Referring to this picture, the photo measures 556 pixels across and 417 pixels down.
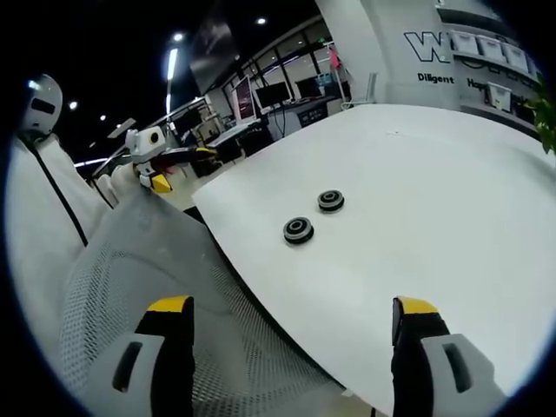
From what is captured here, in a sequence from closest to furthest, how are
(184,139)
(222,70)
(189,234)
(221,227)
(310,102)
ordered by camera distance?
(189,234)
(221,227)
(222,70)
(310,102)
(184,139)

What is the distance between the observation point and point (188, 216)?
38.2cm

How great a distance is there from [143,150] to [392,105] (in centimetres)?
119.7

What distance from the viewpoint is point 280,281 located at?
221 millimetres

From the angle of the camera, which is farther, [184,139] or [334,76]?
[184,139]

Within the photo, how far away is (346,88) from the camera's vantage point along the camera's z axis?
6.957ft

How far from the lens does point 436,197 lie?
0.224 metres

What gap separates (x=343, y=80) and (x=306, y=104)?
78.2 centimetres

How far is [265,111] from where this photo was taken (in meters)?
2.572

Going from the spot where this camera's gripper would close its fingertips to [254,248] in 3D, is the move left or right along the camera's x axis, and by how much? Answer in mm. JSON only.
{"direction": "left", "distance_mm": 53}

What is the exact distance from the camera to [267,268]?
0.802 feet

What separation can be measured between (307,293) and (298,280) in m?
0.023

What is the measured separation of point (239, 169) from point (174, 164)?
1.003 feet

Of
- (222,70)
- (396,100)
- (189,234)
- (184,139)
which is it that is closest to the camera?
(189,234)

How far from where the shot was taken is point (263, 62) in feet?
11.863

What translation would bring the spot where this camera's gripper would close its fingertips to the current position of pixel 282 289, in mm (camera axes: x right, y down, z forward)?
(-8, 30, 84)

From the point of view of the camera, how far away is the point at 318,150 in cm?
52.1

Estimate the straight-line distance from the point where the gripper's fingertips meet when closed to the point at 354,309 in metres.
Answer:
0.082

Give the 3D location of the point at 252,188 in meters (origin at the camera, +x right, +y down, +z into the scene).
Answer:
(-0.086, -0.064, 0.461)

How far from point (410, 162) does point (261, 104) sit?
2.763 m

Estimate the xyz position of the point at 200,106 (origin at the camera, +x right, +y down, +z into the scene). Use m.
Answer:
(-2.519, -3.156, 4.313)

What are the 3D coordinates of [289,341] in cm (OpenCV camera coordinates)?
(0.4, 13.8, 16.4)

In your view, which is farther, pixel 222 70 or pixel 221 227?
pixel 222 70

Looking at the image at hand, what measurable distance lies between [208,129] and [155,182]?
4799 millimetres

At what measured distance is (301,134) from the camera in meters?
0.749

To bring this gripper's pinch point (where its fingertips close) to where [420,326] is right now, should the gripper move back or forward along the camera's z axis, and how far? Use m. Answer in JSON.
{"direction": "back", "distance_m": 0.066}

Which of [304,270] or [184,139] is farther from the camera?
[184,139]
